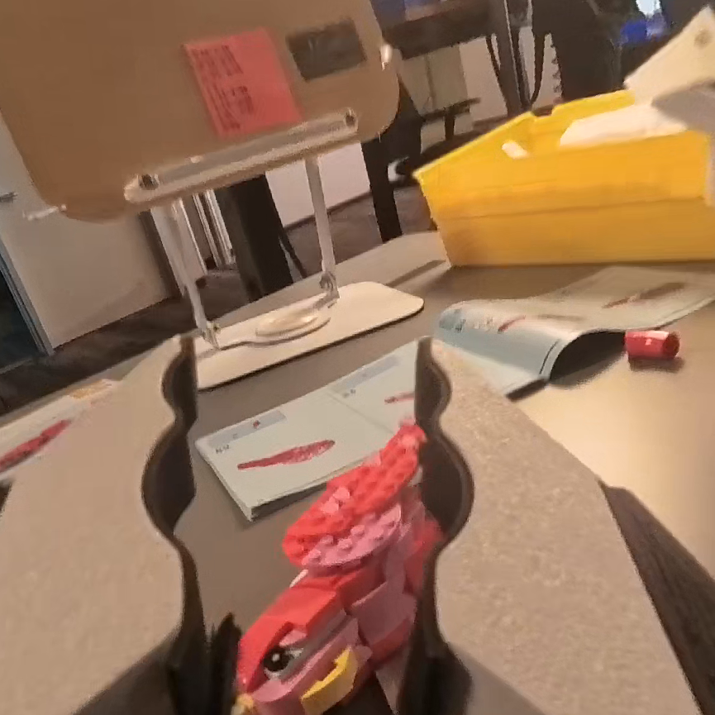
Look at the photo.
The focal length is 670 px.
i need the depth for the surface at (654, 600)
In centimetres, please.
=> The surface at (654, 600) sits about 7.7 cm away.
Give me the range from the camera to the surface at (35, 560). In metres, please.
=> The camera is 0.077 m from the surface at (35, 560).
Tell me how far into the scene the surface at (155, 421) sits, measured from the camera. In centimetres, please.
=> About 10.3 cm.
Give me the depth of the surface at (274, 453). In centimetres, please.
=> 40.2 cm from the camera.
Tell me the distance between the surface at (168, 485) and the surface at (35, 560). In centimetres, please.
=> I get 2.1 cm.
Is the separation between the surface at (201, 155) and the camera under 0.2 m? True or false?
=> False
